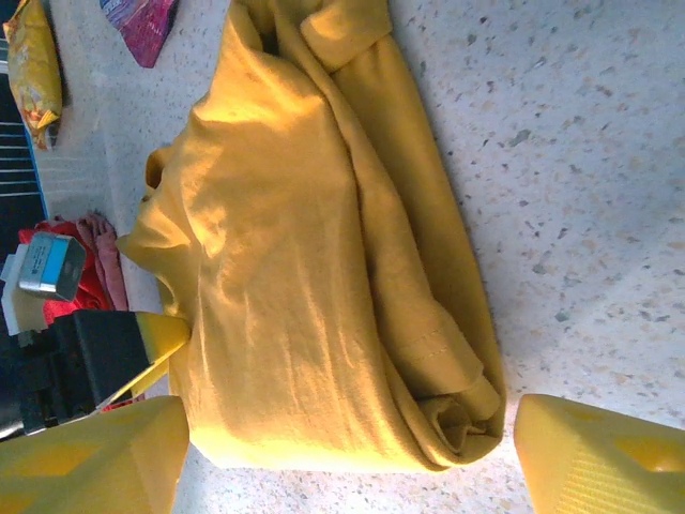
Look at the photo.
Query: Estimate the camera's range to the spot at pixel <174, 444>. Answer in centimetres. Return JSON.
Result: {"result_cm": 8.9}
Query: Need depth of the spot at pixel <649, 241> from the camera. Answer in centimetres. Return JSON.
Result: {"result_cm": 11.7}
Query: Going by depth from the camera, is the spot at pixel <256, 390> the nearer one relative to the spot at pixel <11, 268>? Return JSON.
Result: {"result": true}
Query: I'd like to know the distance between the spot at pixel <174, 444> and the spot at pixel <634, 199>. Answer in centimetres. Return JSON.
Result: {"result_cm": 13.5}
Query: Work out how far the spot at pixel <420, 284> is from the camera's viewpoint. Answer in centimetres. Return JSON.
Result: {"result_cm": 14.4}
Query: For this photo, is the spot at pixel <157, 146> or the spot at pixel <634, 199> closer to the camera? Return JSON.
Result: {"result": "spot at pixel <634, 199>"}
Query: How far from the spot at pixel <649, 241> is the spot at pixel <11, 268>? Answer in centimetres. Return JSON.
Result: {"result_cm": 34.9}
